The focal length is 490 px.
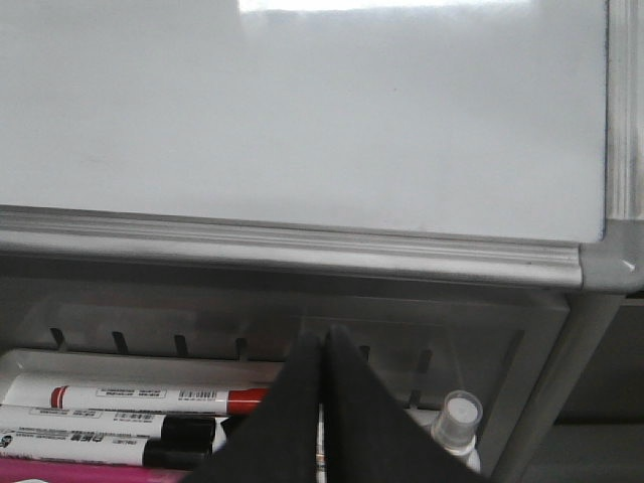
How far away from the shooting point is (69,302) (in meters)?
0.293

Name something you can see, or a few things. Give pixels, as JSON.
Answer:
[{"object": "small clear-capped bottle", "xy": [458, 417]}]

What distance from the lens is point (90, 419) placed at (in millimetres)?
297

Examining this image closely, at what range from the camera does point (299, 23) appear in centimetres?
21.9

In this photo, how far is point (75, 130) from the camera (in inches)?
8.51

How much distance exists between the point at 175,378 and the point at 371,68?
23.0 cm

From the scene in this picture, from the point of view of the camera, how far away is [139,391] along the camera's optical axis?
0.312 metres

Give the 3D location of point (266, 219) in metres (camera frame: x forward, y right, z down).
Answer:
(0.211, -0.026, -0.005)

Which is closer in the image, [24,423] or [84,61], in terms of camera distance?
[84,61]

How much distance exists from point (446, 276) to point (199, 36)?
5.91 inches

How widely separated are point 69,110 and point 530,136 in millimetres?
200

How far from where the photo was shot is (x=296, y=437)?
0.235ft

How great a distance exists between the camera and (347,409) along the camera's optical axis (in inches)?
3.14

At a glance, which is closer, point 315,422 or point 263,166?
point 315,422

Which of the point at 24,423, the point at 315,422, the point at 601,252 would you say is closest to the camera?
the point at 315,422

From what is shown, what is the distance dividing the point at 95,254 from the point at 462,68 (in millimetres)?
179

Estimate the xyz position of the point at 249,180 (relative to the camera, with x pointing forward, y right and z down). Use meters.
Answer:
(0.214, -0.033, -0.022)

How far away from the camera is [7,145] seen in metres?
0.216
